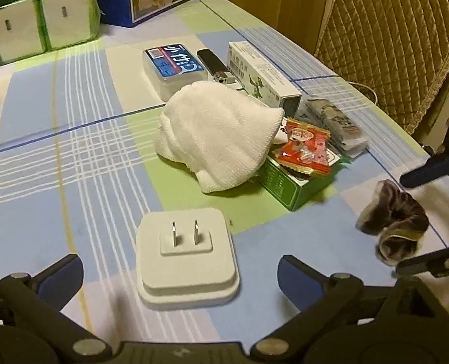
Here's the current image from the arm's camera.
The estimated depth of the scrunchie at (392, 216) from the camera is 22.6 cm.
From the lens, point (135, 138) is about 29.4 cm away.
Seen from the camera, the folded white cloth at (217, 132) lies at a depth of 23.7 cm.
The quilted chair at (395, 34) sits 66.4 cm from the camera.
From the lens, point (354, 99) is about 38.8 cm away.
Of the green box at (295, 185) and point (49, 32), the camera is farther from point (49, 32).
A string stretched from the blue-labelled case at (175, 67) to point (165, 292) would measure 24.7 cm.
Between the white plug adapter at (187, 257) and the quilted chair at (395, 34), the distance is 79.8 cm.
